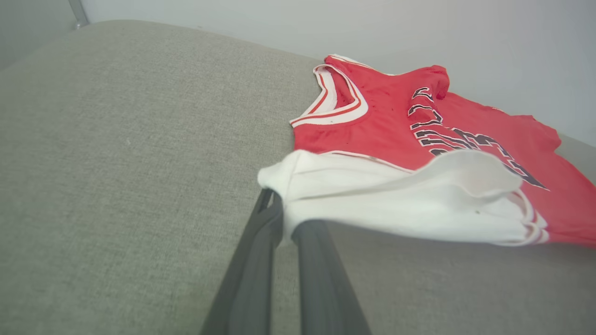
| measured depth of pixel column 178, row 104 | 23 cm |
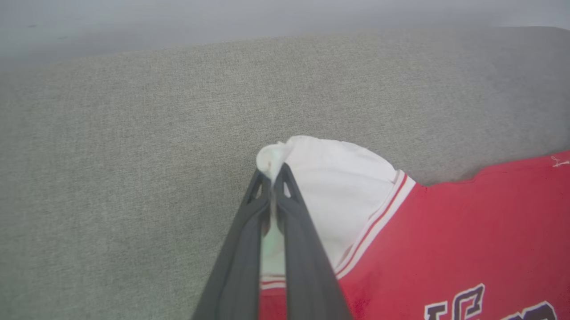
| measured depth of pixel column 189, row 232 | 17 cm |
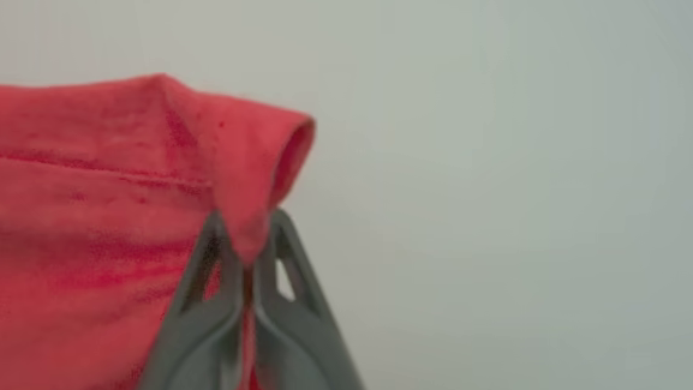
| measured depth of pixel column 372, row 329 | 27 cm |
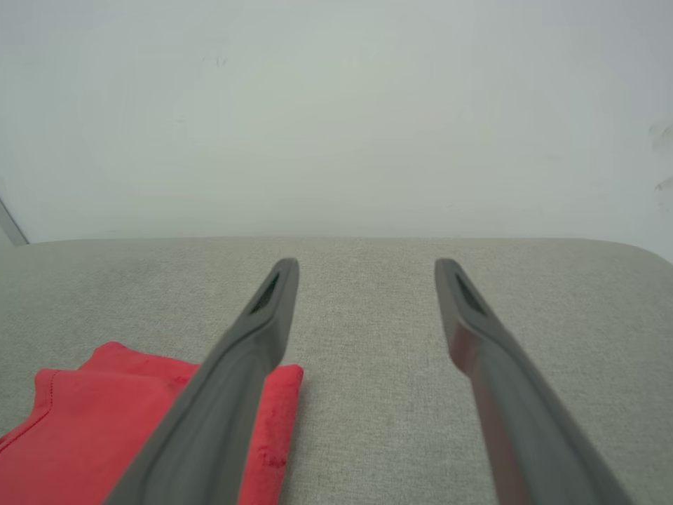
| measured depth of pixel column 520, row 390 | 6 cm |
